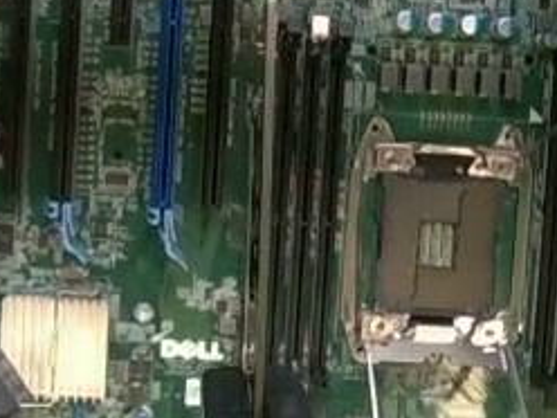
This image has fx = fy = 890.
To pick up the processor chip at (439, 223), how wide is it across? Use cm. 4.8 cm.
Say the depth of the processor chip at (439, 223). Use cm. 36.9 cm.
